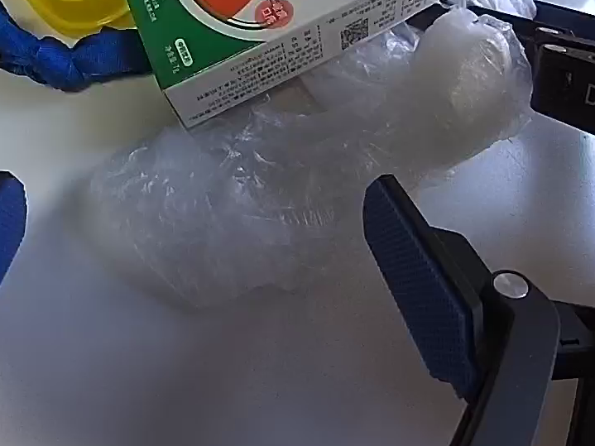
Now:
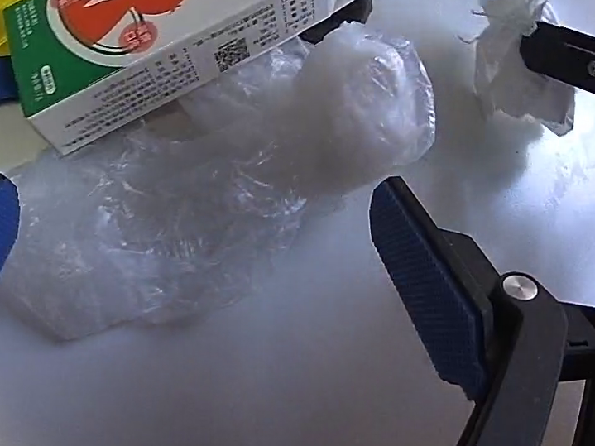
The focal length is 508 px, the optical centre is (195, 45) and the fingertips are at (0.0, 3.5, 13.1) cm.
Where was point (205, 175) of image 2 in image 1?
[336, 145]
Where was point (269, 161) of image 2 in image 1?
[394, 132]
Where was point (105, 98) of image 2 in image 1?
[240, 72]
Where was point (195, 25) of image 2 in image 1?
[329, 4]
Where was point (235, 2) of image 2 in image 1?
out of view
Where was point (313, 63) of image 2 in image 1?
[427, 44]
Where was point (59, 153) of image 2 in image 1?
[184, 126]
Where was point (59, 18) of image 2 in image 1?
out of view
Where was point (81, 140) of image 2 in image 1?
[208, 112]
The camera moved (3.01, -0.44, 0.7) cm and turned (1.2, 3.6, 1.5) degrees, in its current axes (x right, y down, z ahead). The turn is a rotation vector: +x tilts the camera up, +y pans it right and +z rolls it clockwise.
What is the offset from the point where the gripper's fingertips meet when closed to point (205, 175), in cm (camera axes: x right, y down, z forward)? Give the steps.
Same point in image 1: (336, 145)
Lens distortion: small
Without the rotation = (336, 145) rotated by (-1.2, -3.6, -1.5) degrees = (305, 151)
Shift in x = 305 - 205 = 100 px
Pixels from centre = 305 - 195 = 110 px
Depth = (focal length · move right - pixels from centre · move ahead) / shift = (508 · 3.01 - 110 · 0.7) / 100 = (1529.08 - 77) / 100 = 1452.08 / 100 = 14.5 cm
Right of the camera = (x - centre x) · depth / focal length = (205 - 195) · 14.5 / 508 = 0.3 cm
Down from the camera = (y - centre y) · depth / focal length = (175 - 45) · 14.5 / 508 = 3.7 cm
From the fingertips = (right, down, depth) - fingertips = (0.3, 3.7, 14.5) - (0.0, 3.5, 13.1) = (0.3, 0.2, 1.4) cm
Between the fingers? maybe
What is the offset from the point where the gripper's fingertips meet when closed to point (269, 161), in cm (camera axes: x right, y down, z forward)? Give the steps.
Same point in image 1: (394, 132)
Lens distortion: too large to triangulate
Depth by eye ≈ 13.9 cm
Right of the camera = (x - centre x) · depth / focal length = (269 - 195) · 13.9 / 508 = 2.0 cm
Down from the camera = (y - centre y) · depth / focal length = (161 - 45) · 13.9 / 508 = 3.2 cm
From the fingertips = (right, down, depth) - fingertips = (2.0, 3.2, 13.9) - (0.0, 3.5, 13.1) = (2.0, -0.3, 0.8) cm
Between the fingers? maybe
